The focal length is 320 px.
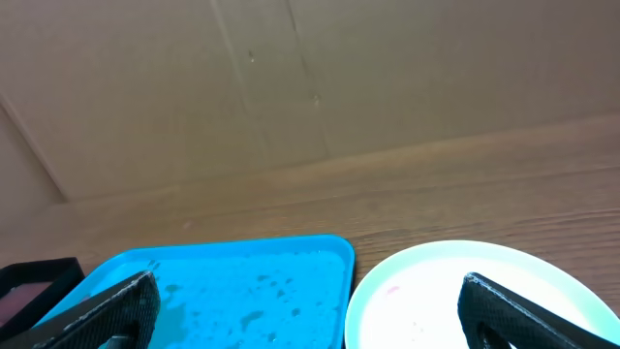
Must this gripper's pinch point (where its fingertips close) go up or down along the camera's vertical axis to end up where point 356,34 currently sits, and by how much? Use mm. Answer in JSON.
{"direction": "up", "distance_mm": 281}

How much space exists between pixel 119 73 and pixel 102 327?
780 millimetres

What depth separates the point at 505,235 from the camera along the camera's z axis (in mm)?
344

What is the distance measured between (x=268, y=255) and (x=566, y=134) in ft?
1.641

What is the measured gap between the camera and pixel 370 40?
555 millimetres

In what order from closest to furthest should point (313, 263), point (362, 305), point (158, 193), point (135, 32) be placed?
point (362, 305) < point (313, 263) < point (135, 32) < point (158, 193)

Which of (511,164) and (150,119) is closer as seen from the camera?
(511,164)

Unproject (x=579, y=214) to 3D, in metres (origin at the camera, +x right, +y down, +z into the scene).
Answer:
(0.298, 0.045, 0.340)

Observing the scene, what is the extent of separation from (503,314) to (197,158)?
0.752m

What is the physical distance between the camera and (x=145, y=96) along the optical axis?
0.713 m

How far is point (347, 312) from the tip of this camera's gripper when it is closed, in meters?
0.200

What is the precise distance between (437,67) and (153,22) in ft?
1.835

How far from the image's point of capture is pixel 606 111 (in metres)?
0.517

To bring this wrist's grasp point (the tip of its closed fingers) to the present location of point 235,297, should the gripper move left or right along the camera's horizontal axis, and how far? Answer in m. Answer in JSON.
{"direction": "left", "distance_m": 0.084}

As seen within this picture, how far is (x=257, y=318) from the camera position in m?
0.333

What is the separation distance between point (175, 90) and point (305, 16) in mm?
328

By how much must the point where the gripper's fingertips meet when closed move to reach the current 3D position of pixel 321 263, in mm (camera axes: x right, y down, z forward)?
(17, 75, 289)

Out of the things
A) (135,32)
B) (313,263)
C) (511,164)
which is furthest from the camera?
(135,32)

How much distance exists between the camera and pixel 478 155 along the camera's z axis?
511 millimetres

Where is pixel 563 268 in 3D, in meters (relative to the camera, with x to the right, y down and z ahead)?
(0.237, 0.088, 0.288)

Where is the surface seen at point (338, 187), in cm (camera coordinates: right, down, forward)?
(5.5, 2.5, 54.9)

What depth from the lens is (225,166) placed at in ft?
2.446

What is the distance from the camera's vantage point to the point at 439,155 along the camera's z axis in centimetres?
54.8

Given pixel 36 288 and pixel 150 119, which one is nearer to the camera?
pixel 36 288

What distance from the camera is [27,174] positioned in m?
0.919

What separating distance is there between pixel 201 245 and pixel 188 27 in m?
0.432

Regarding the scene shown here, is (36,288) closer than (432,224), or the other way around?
(432,224)
